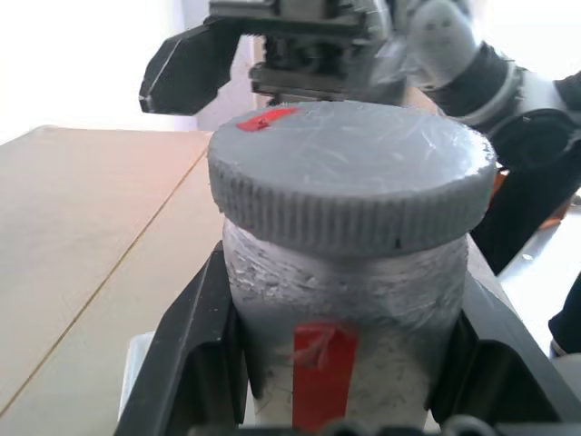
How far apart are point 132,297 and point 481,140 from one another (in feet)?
1.131

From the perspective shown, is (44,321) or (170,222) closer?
(44,321)

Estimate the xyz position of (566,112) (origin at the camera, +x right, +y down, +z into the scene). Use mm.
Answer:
(221, -86, 282)

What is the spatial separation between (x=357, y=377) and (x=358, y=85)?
12.6 cm

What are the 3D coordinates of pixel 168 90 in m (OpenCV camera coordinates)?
(-0.042, -0.044, 0.121)

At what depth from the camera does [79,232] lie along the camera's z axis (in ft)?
1.404

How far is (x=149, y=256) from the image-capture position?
0.393m

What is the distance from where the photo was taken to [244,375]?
0.072 meters

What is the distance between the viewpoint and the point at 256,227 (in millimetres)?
54

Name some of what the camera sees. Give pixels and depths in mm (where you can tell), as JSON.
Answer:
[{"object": "jar", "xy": [346, 299], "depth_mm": 56}, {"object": "lid", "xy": [349, 173]}]

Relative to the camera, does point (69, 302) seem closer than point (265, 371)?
No

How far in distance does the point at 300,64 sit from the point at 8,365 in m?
0.315

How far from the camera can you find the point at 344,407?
66 millimetres

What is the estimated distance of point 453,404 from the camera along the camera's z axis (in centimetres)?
6.7

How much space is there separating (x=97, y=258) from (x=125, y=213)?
0.308 ft

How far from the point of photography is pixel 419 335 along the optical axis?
60mm

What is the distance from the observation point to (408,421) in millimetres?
71

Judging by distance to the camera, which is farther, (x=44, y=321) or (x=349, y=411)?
(x=44, y=321)
